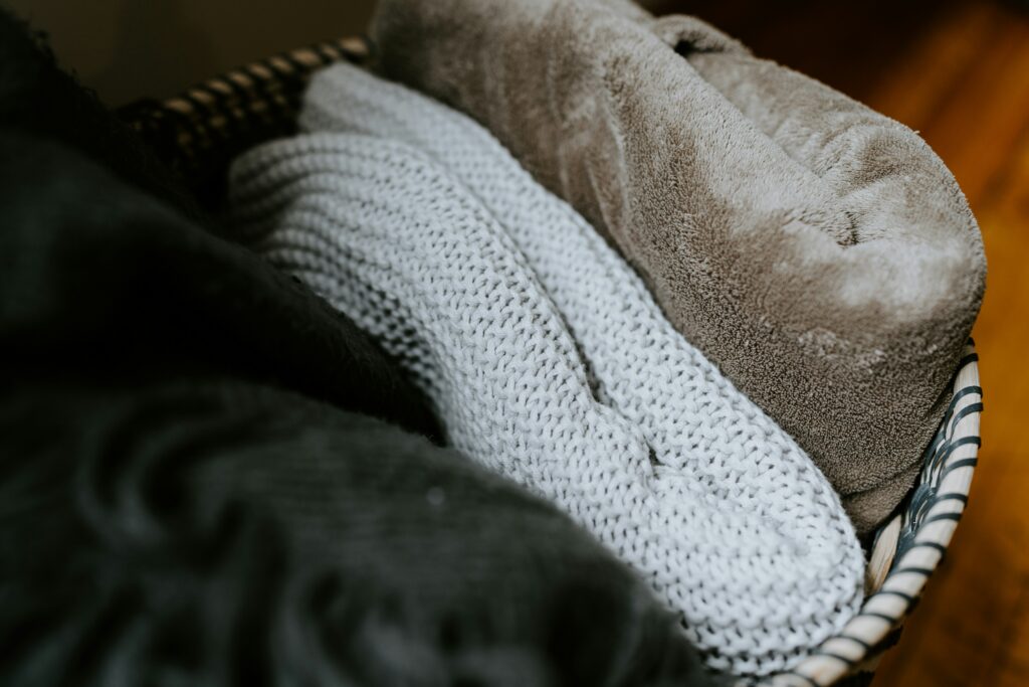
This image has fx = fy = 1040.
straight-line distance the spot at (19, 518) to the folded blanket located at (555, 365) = 23.3 cm
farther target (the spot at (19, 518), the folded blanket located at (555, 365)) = the folded blanket located at (555, 365)
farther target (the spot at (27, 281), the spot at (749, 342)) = the spot at (749, 342)
